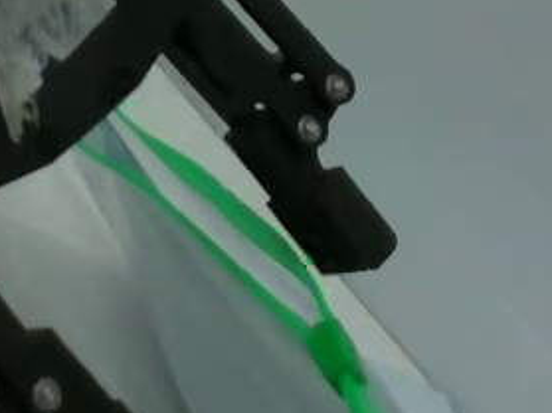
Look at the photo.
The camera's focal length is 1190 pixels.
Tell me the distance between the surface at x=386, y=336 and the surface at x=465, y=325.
About 3.8 cm.
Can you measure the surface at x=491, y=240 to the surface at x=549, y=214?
About 2.8 cm.
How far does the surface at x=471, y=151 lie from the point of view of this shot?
About 48.2 cm.
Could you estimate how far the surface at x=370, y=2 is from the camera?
About 51.3 cm.
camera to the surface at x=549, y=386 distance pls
About 46.4 cm.
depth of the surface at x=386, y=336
About 51.2 cm.
